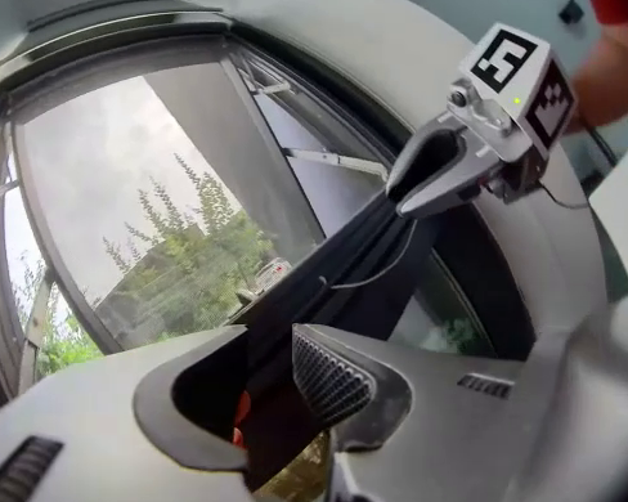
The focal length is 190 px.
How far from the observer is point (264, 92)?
460mm

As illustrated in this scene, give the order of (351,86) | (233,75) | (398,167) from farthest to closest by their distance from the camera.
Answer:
(233,75) → (351,86) → (398,167)

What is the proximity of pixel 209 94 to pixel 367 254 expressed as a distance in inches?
25.69

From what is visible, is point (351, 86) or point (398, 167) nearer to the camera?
point (398, 167)

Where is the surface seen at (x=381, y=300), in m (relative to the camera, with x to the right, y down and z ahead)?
(0.079, 0.058, 0.225)

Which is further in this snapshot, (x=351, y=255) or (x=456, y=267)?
(x=456, y=267)

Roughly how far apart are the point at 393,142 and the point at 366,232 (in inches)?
10.78

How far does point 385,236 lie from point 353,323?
122mm

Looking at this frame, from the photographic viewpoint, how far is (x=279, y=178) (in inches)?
23.29

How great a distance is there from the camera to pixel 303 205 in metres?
0.608

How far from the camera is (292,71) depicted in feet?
1.179

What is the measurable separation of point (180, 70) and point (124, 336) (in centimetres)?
77.2

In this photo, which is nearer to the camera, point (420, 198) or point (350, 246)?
point (420, 198)

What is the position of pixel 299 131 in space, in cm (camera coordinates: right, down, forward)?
(-3.4, -34.5, 50.2)

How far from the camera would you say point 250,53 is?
14.45 inches

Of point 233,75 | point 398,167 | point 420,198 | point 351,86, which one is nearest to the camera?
point 420,198

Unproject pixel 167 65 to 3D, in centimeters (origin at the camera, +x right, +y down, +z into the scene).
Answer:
(-40.9, -54.6, 31.5)

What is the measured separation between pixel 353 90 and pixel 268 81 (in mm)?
271

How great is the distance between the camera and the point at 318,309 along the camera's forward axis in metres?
0.180

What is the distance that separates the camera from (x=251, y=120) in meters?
0.517

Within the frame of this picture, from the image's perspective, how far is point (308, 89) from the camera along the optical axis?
1.206ft

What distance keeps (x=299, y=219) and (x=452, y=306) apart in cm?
54.1

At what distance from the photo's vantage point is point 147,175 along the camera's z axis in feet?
1.138
